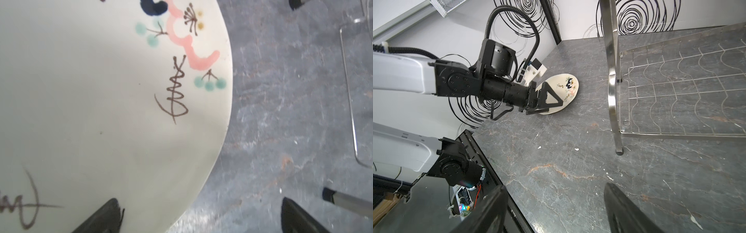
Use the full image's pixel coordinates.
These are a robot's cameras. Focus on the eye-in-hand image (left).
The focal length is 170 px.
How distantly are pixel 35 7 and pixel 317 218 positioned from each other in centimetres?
31.8

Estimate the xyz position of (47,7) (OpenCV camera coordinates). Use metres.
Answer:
(-0.072, -0.054, 0.096)

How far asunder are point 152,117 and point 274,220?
161 millimetres

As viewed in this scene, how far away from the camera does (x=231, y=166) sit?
0.498 ft

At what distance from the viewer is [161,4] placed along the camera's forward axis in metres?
0.112

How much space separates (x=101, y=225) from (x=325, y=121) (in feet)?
0.853

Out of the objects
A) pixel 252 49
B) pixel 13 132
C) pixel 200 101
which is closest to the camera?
pixel 13 132

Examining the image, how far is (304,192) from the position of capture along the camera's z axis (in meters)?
0.197

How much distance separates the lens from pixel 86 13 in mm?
101

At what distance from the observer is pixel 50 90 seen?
0.097m

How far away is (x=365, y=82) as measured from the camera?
264 mm

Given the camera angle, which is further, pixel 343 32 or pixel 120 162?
pixel 343 32

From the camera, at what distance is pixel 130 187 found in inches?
4.28

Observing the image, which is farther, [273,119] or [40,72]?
[273,119]

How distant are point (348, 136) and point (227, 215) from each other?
232mm

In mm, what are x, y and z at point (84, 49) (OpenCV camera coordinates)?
(-57, -36, 101)

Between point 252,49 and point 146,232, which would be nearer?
point 146,232

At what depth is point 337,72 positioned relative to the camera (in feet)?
0.740

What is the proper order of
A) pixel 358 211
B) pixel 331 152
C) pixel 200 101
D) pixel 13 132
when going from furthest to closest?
1. pixel 331 152
2. pixel 358 211
3. pixel 200 101
4. pixel 13 132

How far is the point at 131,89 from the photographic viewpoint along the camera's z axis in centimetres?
11.1

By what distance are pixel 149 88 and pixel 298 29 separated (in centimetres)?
18.8

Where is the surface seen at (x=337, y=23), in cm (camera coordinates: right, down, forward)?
(21.8, -12.5, 22.4)

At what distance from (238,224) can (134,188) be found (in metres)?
0.105
